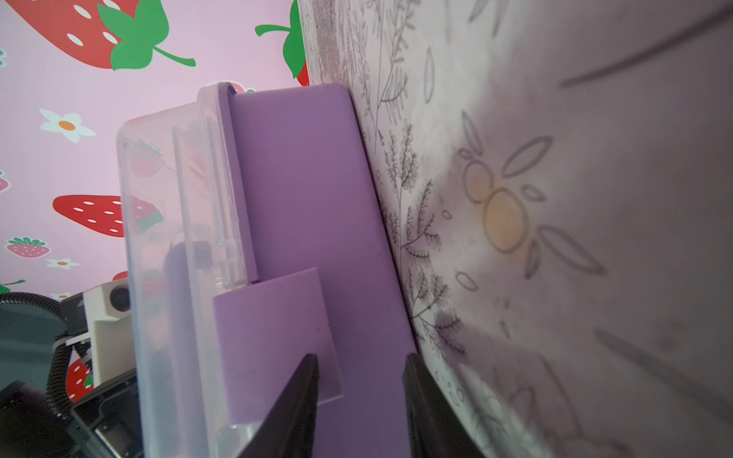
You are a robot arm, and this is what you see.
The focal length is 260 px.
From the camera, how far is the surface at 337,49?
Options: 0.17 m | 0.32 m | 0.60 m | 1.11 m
0.17 m
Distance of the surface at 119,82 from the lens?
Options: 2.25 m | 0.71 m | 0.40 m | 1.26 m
0.40 m
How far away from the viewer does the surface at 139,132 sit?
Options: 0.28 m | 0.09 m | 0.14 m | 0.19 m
0.14 m
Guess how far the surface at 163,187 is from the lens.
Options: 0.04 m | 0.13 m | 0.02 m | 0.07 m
0.13 m
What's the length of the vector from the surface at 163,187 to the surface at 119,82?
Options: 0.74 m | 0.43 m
0.43 m
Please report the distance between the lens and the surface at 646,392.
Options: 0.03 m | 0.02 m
0.03 m
